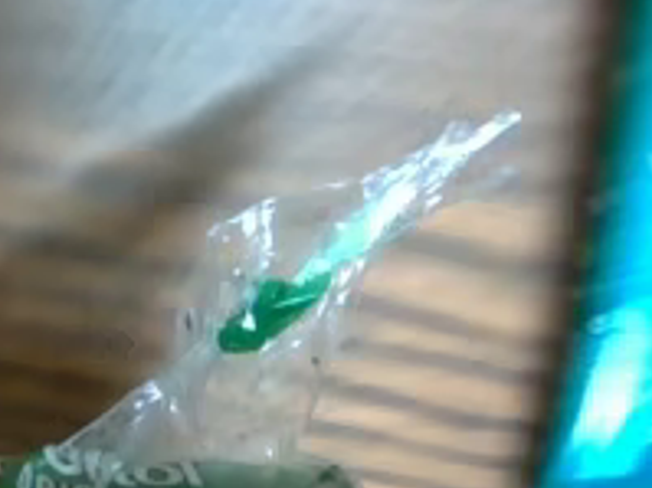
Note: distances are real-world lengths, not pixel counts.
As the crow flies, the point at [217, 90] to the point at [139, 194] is 0.016 m.
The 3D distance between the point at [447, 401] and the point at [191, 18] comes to 0.063 m.
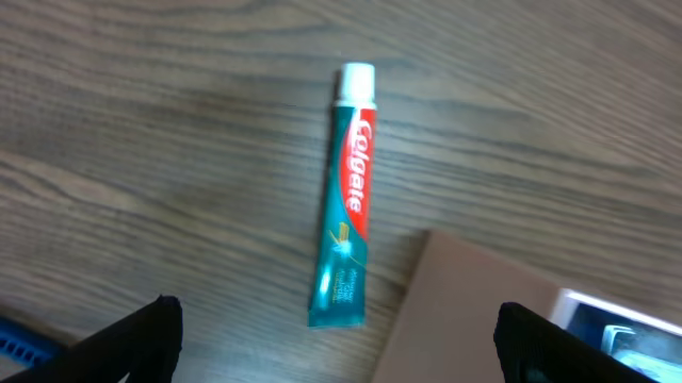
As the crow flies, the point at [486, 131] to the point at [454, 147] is 0.023 m.
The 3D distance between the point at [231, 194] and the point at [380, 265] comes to 0.095 m.
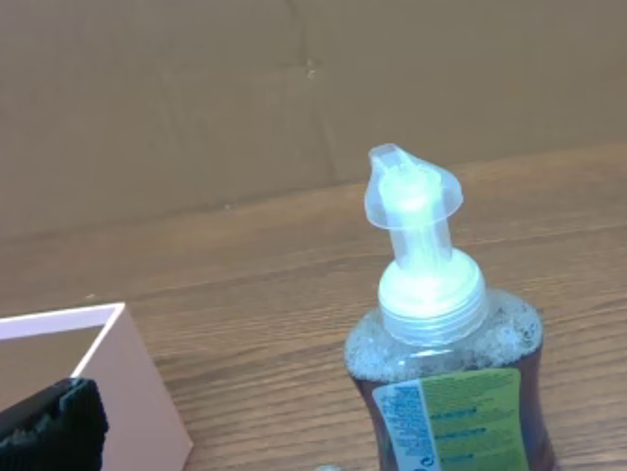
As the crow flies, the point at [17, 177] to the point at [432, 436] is 0.596 m.
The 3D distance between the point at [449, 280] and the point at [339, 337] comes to 0.205 m.
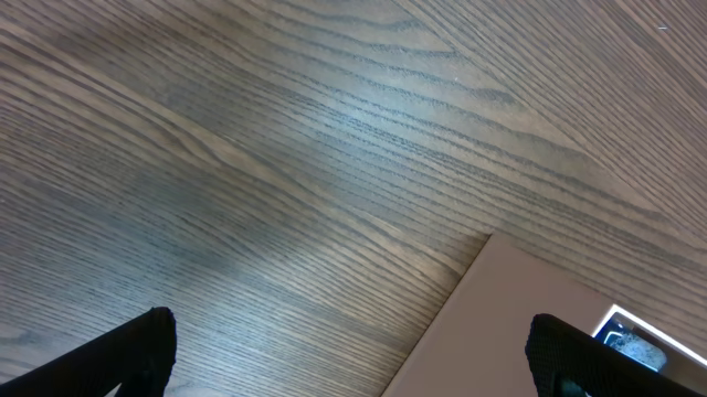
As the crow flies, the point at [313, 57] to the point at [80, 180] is 0.150 m.
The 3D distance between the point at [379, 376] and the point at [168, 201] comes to 0.199 m.
